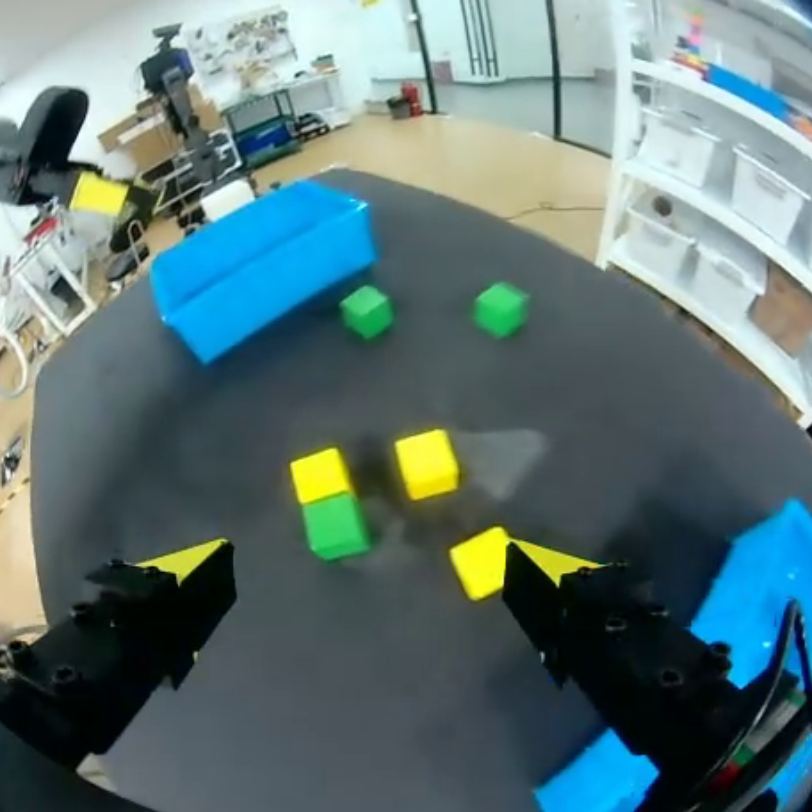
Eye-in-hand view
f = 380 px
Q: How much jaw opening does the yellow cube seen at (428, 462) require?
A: 3 centimeters
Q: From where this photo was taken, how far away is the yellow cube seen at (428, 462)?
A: 22 centimeters
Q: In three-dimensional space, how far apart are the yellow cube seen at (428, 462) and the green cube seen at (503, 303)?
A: 15 centimeters
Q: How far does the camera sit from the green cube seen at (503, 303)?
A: 29 centimeters
